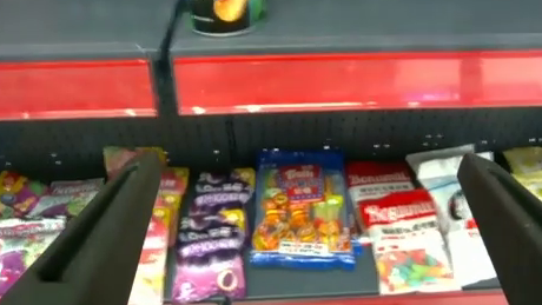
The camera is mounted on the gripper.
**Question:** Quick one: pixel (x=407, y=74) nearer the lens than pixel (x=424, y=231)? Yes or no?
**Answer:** yes

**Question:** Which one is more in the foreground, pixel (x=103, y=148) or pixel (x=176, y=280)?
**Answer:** pixel (x=176, y=280)

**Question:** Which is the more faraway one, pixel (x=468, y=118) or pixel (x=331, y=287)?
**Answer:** pixel (x=468, y=118)

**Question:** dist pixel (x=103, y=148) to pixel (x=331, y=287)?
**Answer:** 0.485 m

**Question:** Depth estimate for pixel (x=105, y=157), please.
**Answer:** 0.725 m

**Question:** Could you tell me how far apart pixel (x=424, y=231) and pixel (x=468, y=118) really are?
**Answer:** 0.254 m

